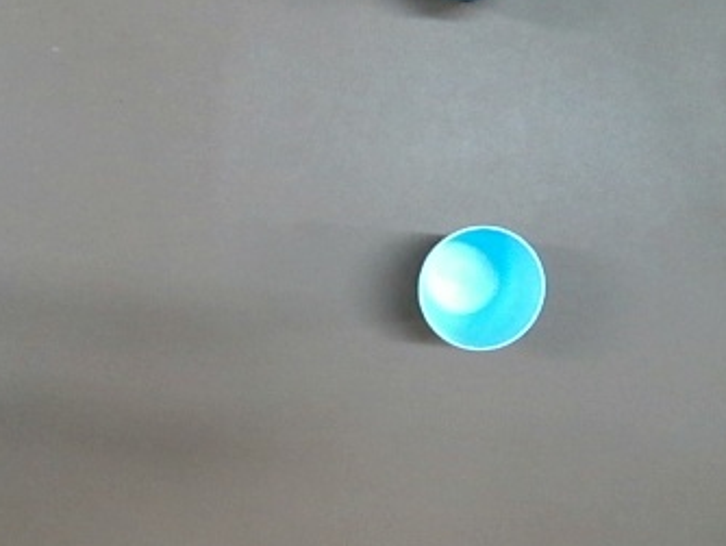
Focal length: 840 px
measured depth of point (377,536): 0.620 metres
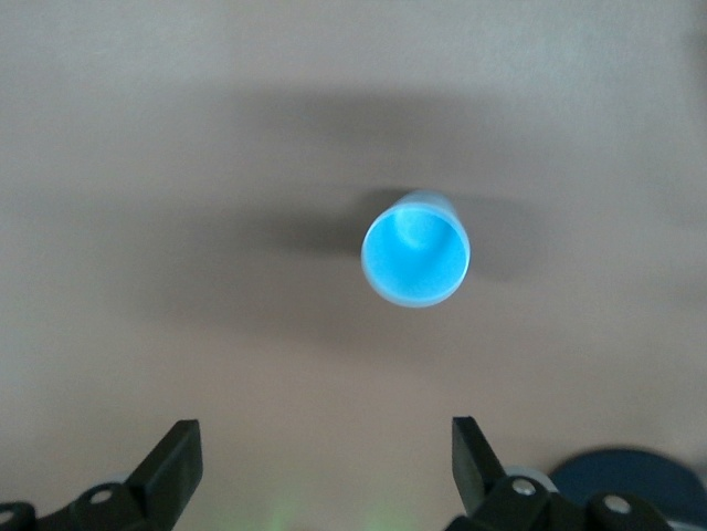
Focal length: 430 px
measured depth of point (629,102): 0.310 metres
